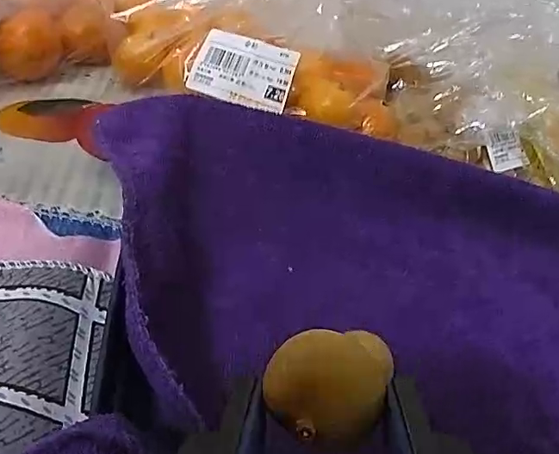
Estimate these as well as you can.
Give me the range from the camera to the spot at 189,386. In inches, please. About 5.8 inches
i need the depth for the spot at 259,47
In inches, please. About 10.6 inches
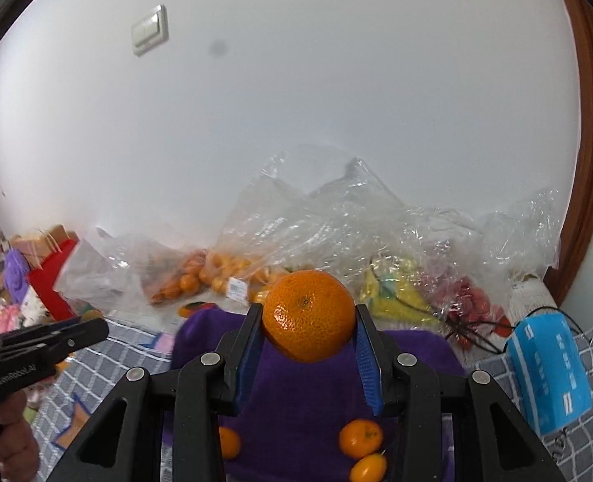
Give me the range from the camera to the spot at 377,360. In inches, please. About 2.9 inches
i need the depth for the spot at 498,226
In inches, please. About 12.6 inches
